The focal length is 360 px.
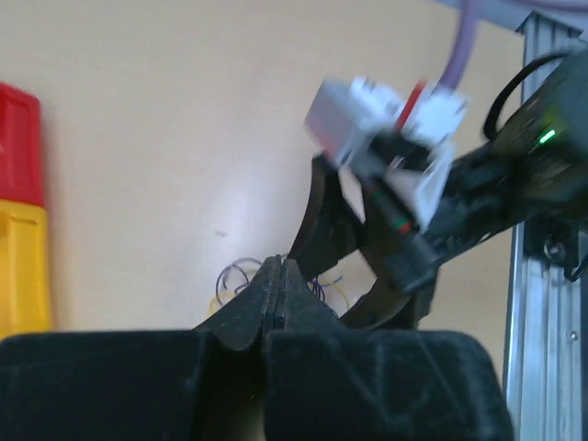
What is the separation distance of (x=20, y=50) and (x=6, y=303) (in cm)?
29.1

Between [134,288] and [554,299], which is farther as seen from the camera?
[554,299]

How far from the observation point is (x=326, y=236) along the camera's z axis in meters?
0.25

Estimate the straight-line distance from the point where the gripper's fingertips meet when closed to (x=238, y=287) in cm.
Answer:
22.9

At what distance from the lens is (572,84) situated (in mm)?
150

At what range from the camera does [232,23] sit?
46.9 centimetres

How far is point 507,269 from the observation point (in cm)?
43.2

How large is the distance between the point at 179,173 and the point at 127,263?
11.0 centimetres

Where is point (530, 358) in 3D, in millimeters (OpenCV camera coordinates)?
(264, 150, 401)

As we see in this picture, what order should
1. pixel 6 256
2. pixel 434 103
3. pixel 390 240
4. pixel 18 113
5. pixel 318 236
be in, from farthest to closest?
pixel 18 113, pixel 6 256, pixel 318 236, pixel 390 240, pixel 434 103

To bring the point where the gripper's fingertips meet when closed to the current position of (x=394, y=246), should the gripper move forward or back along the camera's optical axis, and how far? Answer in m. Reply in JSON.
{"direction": "forward", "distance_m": 0.038}

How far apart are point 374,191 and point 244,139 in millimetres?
260

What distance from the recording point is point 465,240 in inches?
8.25

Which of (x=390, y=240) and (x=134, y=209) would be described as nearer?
(x=390, y=240)

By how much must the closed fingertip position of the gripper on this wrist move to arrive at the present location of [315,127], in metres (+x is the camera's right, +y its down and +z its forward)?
(0.015, -0.064, 0.024)

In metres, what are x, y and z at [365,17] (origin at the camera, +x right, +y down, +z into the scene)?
(0.099, -0.301, 0.517)

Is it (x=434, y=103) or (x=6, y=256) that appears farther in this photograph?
(x=6, y=256)

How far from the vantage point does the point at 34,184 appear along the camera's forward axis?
1.073 ft

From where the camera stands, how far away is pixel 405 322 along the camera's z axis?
21.0cm

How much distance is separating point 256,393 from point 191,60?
462 millimetres

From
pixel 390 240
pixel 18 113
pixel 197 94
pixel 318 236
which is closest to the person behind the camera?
pixel 390 240

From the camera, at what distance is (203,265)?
367mm

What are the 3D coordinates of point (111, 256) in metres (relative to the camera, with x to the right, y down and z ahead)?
(-0.183, 0.031, 0.353)

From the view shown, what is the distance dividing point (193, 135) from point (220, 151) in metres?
0.04

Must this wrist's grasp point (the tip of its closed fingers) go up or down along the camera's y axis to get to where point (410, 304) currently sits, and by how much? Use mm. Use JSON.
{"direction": "down", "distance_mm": 26}

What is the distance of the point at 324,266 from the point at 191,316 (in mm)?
153

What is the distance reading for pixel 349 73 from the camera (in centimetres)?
47.9
